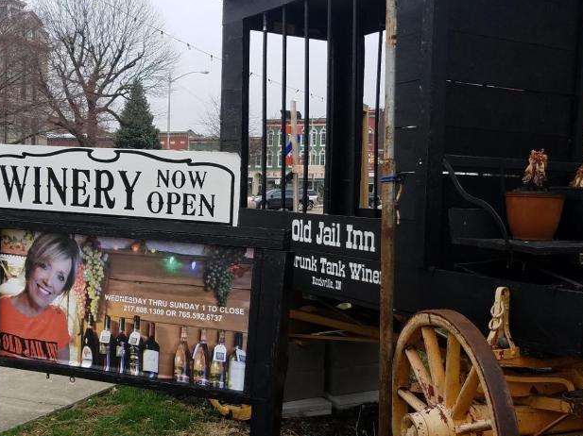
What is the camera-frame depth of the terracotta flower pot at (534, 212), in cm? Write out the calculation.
Opposite edges: (505, 211), (562, 211)
True size across the view ≈ 25.8 cm
Size in pixels = 562 - 505 = 57 px
Focal length ≈ 710 px
Depth = focal length * true size / size in pixels = 710 * 25.8 / 57 = 321.4 cm
